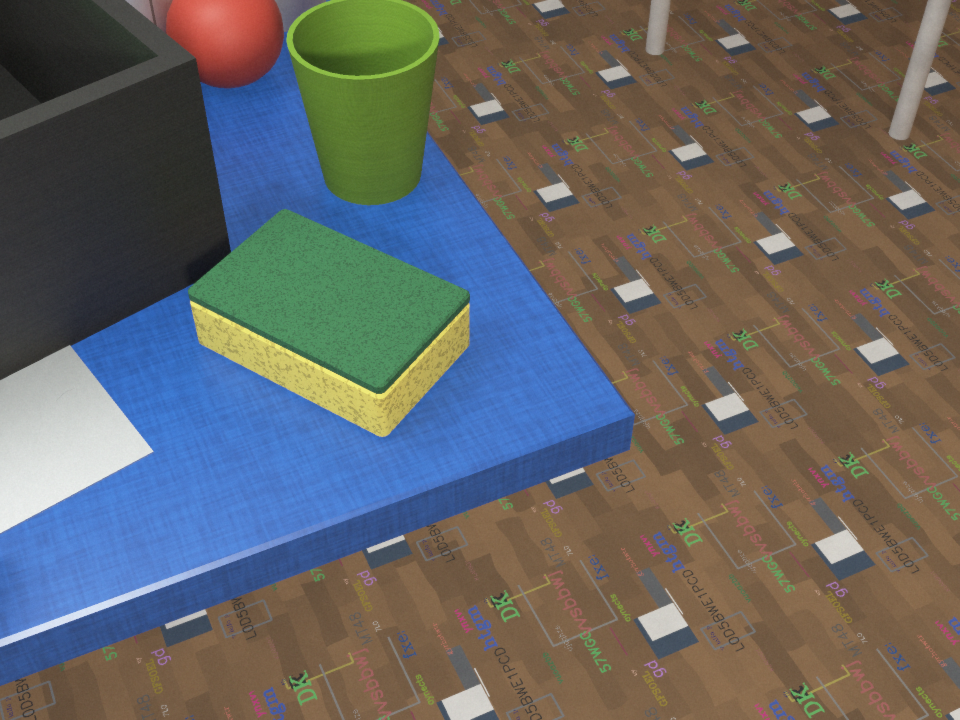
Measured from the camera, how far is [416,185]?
0.68m

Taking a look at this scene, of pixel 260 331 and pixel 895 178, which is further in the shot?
pixel 895 178

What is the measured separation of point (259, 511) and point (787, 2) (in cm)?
168.5

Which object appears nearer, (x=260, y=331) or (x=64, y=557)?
(x=64, y=557)

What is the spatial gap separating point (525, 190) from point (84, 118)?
3.796 feet

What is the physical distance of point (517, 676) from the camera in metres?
1.17

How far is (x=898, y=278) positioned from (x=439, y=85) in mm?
700

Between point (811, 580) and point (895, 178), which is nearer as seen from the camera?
point (811, 580)

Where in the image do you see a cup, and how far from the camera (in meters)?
(371,109), 0.610 meters

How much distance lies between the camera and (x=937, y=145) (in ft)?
5.67

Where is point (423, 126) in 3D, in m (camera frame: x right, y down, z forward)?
(-0.029, -0.120, 0.644)

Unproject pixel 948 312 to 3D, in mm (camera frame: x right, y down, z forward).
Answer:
(560, -57, 1502)

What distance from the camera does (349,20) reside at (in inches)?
25.58

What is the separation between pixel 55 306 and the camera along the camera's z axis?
0.57 m

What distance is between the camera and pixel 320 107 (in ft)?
2.03

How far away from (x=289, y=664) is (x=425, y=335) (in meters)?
0.70

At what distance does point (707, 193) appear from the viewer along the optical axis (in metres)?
1.65

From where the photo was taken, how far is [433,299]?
22.24 inches
